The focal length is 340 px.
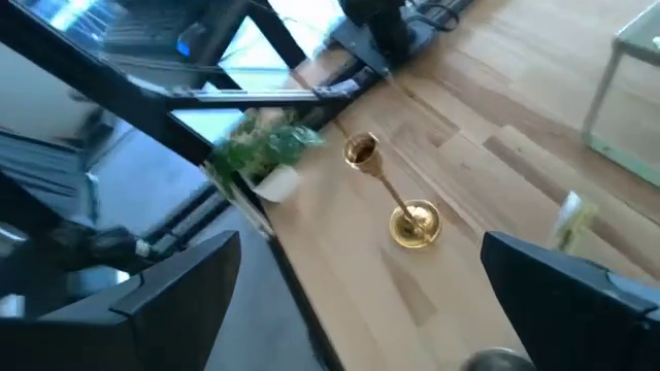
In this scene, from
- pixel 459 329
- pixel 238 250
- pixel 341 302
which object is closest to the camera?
pixel 238 250

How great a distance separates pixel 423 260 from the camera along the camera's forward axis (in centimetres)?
41.8

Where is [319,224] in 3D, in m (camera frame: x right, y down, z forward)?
(-0.028, 0.059, 0.511)

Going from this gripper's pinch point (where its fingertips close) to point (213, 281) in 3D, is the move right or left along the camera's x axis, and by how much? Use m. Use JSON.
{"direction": "left", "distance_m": 0.043}

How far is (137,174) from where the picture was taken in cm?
244.4

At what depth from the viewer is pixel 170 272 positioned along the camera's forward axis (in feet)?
0.24

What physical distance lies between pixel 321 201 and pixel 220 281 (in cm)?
43.7

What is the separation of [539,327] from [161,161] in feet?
8.68

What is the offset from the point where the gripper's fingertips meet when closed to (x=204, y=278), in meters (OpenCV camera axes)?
(-0.043, 0.005, -0.027)

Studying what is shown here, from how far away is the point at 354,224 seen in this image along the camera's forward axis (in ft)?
1.59

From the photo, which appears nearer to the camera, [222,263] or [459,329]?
[222,263]

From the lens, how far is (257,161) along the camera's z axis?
481 mm

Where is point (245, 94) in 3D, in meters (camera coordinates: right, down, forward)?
(-0.136, -0.135, 0.496)

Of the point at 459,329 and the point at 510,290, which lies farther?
the point at 459,329

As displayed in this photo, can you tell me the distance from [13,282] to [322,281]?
1184mm

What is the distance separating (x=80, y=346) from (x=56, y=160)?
341.3 cm

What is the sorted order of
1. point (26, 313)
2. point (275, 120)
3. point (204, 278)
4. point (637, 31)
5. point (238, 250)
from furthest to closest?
point (26, 313), point (275, 120), point (637, 31), point (238, 250), point (204, 278)

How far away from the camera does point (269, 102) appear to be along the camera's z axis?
513 mm

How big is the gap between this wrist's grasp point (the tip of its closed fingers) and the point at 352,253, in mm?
365

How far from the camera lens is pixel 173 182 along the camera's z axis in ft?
7.18

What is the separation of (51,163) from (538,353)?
11.096 ft

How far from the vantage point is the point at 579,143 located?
1.298 feet

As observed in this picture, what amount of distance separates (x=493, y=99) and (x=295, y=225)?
1.138ft

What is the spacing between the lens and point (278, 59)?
108.6 centimetres

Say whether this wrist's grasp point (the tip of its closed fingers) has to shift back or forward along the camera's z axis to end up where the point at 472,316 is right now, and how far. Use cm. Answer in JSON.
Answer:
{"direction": "forward", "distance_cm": 25.8}

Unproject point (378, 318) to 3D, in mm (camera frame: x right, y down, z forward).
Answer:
(51, 165, 410)

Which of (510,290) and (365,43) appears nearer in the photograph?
(510,290)
